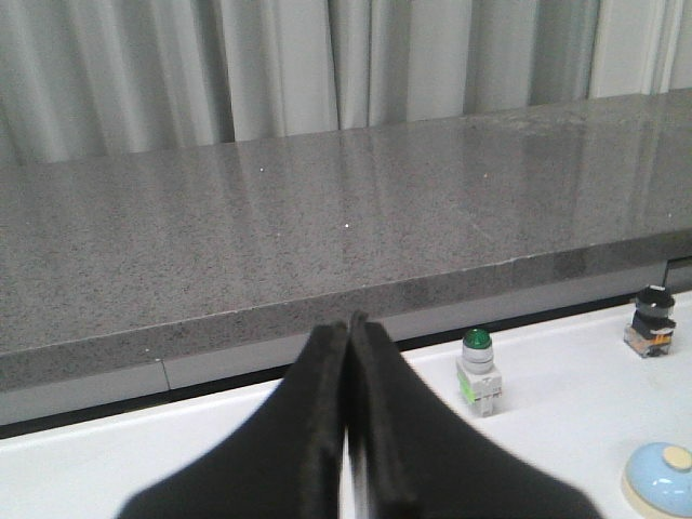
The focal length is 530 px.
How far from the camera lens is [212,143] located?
1097mm

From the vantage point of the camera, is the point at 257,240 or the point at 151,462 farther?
the point at 257,240

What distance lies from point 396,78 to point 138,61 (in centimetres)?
52.4

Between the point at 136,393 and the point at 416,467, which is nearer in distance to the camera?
the point at 416,467

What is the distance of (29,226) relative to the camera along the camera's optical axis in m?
0.744

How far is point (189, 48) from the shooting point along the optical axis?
1.012m

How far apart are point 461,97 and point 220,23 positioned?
53.9 centimetres

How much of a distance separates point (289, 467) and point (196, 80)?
3.514 ft

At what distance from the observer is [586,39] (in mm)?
1213

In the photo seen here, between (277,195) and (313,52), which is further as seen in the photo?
(313,52)

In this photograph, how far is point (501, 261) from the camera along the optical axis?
22.21 inches

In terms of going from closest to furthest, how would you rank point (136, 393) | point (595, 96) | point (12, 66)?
point (136, 393)
point (12, 66)
point (595, 96)

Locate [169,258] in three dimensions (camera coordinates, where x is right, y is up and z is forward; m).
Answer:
(-0.208, -0.027, 0.623)

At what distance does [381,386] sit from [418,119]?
1190mm

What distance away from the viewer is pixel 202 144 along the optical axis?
110.8 cm

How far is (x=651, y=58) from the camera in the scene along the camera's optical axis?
4.060 feet

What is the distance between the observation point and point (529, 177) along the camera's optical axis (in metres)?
0.787

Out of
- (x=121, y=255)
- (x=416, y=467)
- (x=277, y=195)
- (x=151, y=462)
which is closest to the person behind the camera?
(x=416, y=467)

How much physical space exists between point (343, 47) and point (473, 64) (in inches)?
12.40

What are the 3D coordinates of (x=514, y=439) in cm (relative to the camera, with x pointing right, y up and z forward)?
(14.7, -17.9, 46.9)

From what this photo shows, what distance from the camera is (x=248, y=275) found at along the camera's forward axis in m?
0.575

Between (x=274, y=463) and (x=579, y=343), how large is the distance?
0.584 m

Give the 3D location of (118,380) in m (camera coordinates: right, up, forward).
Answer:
(-0.224, -0.142, 0.524)
